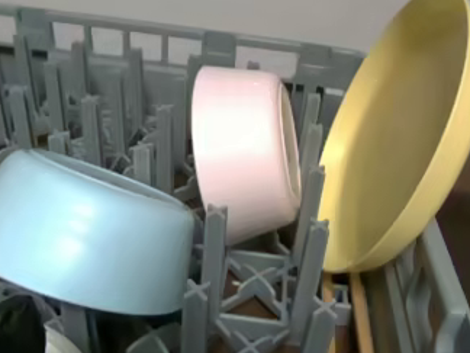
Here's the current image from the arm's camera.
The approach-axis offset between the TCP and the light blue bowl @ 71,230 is 89 mm.
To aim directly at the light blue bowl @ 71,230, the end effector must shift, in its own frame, down.
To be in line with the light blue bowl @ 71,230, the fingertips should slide 75 mm to the left.
